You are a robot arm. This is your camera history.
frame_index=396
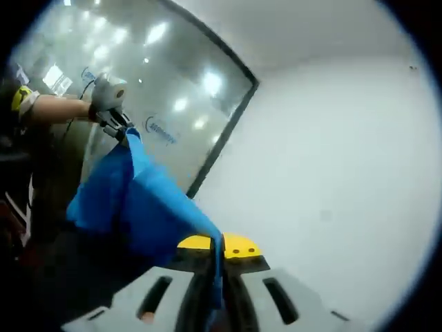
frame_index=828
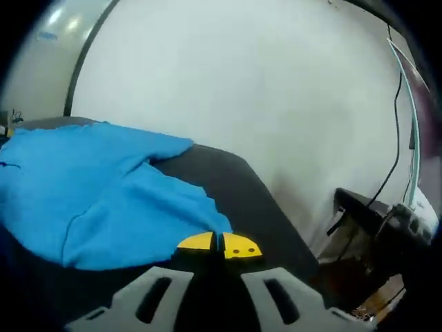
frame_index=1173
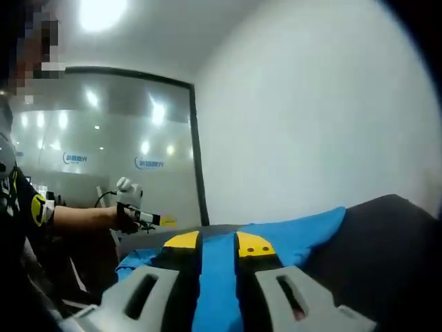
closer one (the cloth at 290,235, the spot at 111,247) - the cloth at 290,235
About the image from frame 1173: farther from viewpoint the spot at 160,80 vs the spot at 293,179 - the spot at 160,80
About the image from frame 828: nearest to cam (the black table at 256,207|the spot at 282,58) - the black table at 256,207
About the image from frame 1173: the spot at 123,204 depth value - 31.6 cm
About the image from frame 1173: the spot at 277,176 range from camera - 70.3 cm
